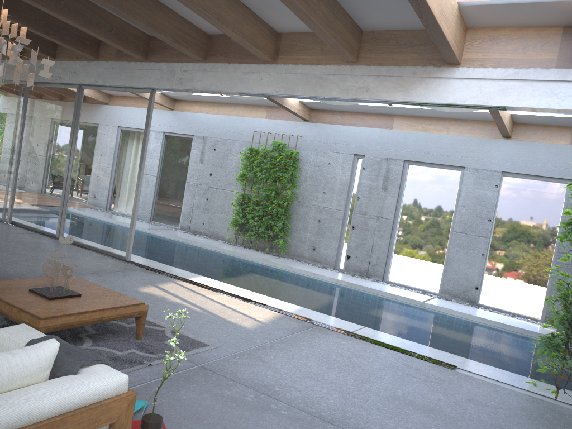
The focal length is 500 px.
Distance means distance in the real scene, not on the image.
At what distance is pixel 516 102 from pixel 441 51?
0.90m

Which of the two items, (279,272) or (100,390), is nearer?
(100,390)

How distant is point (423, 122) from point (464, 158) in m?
1.12

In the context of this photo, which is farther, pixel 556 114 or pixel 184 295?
pixel 556 114

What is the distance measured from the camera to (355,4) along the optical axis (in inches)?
202

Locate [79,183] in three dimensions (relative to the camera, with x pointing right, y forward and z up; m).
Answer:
(-3.58, 8.58, 0.54)

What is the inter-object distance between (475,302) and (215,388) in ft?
21.8

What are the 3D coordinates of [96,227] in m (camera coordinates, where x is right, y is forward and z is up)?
(-3.18, 8.30, -0.21)

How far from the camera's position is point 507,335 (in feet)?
24.2

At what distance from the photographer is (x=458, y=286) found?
9.20 meters

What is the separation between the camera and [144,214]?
1358cm

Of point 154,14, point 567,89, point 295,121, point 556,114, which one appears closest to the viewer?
point 567,89

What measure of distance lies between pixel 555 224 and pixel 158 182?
376 inches

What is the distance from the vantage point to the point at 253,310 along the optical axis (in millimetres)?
6153

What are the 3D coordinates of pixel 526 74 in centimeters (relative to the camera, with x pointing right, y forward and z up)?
(234, 482, 137)

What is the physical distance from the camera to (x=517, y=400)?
4.55m

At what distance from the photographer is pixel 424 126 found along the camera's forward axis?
975 cm

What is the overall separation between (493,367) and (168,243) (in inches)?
289

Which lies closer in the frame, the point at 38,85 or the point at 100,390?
the point at 100,390

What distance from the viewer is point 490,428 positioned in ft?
12.6

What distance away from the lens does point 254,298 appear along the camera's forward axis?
6843 mm

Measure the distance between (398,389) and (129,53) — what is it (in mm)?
6020

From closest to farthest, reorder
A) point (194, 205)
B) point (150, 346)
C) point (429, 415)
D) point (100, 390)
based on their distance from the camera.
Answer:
point (100, 390)
point (429, 415)
point (150, 346)
point (194, 205)
